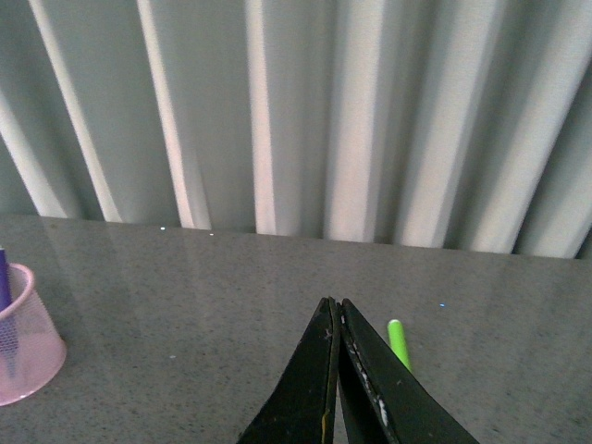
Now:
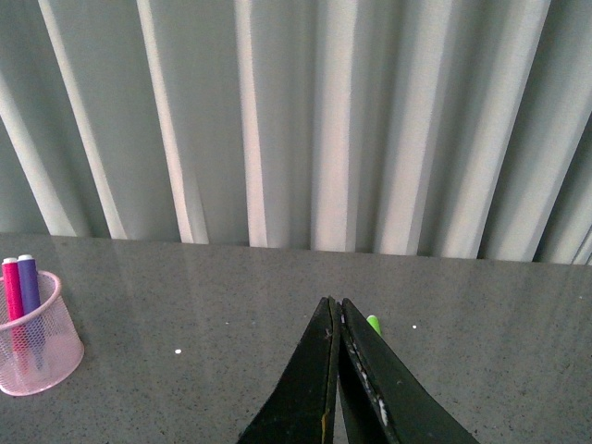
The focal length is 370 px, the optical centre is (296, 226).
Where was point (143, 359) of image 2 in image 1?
[133, 365]
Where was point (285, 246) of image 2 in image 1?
[296, 234]
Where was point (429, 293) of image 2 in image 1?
[459, 294]
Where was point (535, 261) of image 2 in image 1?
[578, 258]
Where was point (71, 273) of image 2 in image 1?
[58, 260]
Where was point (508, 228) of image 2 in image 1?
[549, 221]
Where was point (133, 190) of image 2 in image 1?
[128, 168]
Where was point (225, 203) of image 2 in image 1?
[229, 186]
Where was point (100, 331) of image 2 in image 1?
[86, 330]
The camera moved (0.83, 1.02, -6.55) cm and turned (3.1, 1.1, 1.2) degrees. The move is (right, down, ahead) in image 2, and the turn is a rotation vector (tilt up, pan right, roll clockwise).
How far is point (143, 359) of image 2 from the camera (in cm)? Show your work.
Match in image 1: (133, 365)
Lens distortion: small
Corrected for the turn = (133, 365) rotated by (-3.1, -1.1, -1.2) degrees = (124, 393)
Disparity in y = 393 − 359 = 34 px
Pixels from centre = 393 − 226 = 167 px
Depth = (focal length × move down − pixels from centre × move ahead) / disparity = (370 × 1.02 − 167 × (-6.55)) / 34 = (377.4 − (-1093.85)) / 34 = 1471.25 / 34 = 43.3 cm
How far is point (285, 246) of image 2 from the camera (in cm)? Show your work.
Match in image 1: (296, 234)
Lens distortion: small
Corrected for the turn = (296, 234) rotated by (-3.1, -1.1, -1.2) degrees = (289, 254)
Disparity in y = 254 − 246 = 8 px, too small to triangulate
Depth by eye ≈ 66.2 cm
